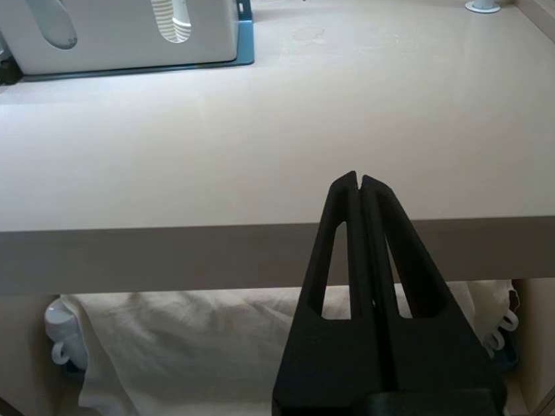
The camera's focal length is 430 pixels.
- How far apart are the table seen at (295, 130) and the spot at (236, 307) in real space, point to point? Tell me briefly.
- Roughly 34.2 cm in a straight line.
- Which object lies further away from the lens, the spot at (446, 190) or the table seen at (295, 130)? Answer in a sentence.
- The table seen at (295, 130) is more distant.
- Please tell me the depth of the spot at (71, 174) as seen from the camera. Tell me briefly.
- Roughly 43.2 cm.
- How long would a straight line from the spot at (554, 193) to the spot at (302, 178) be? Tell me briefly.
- Somewhere around 22.5 cm.
